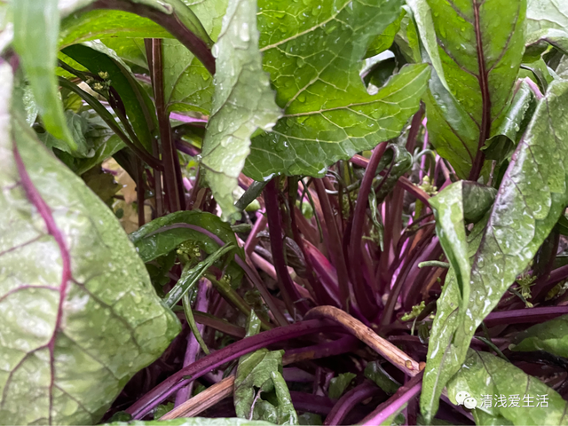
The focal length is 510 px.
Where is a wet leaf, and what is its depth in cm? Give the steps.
Pixel: (188, 238)
Opposite edges: (130, 233), (241, 248)
Size in the image = √((241 - 130)² + (248 - 233)²) = 112 px
Actual size ≈ 7.6 cm
Distance = focal length × actual size / size in the image = 510 × 7.6 / 112 = 34.6 cm
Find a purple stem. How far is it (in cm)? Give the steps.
Pixel: (224, 358)
Opposite edges: (126, 410), (327, 321)
Size in the image = √((327 - 126)² + (410 - 321)²) = 220 px
Actual size ≈ 14.8 cm
Distance = focal length × actual size / size in the image = 510 × 14.8 / 220 = 34.3 cm
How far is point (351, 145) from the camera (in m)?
0.31
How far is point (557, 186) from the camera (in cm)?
28.1
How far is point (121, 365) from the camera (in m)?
0.25
